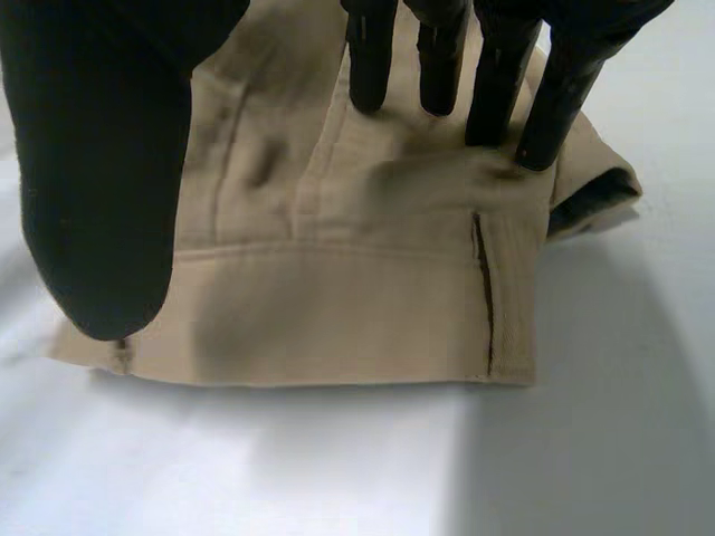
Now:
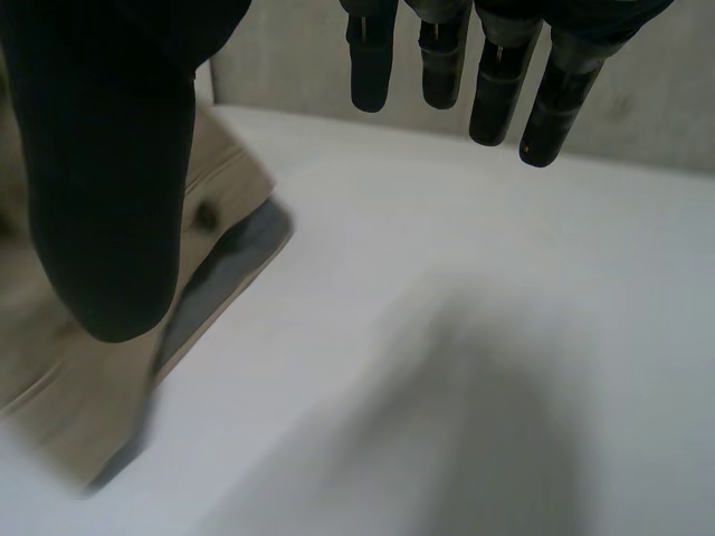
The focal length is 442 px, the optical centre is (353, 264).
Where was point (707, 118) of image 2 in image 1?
out of view
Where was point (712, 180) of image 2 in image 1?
out of view
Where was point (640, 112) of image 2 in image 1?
out of view
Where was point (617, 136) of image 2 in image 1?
out of view
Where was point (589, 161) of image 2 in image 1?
out of view
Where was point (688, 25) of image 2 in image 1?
out of view
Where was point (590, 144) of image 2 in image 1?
out of view
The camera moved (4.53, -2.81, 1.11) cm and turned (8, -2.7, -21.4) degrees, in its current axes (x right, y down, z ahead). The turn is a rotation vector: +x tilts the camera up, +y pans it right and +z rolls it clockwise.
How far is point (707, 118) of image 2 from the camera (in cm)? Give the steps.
Same point in image 1: out of view, so can't triangulate
Estimated depth ≈ 54.1 cm
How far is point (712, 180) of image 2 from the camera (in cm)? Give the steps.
Same point in image 1: out of view, so can't triangulate
Estimated depth ≈ 55.5 cm
